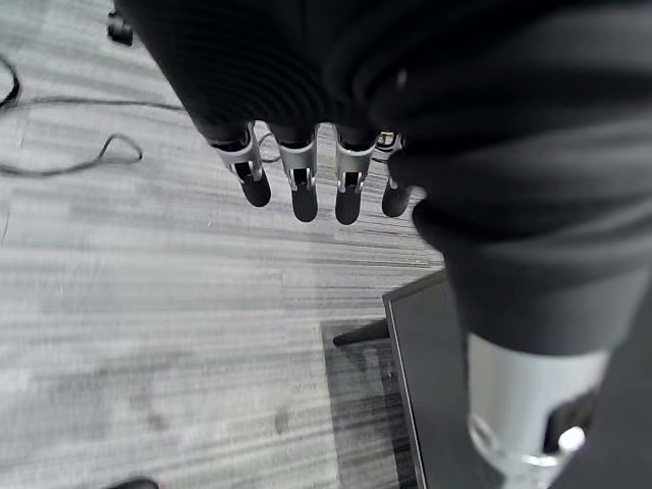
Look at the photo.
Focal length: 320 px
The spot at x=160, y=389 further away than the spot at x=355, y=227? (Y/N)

N

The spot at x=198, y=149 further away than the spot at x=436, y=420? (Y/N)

Y

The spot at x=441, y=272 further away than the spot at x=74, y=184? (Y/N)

N

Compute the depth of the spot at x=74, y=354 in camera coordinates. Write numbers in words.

Four hundred eighty-four millimetres

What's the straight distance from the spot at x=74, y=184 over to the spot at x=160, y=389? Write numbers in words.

Three hundred eighty-nine millimetres

